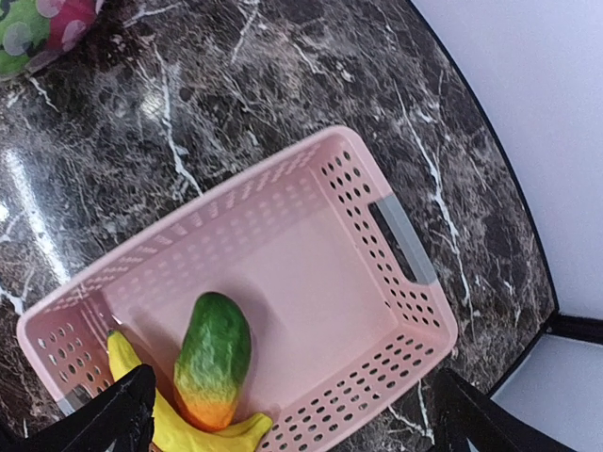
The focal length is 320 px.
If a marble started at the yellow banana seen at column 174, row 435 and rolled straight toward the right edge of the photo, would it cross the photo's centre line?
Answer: Yes
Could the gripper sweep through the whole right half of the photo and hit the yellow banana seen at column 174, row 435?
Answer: No
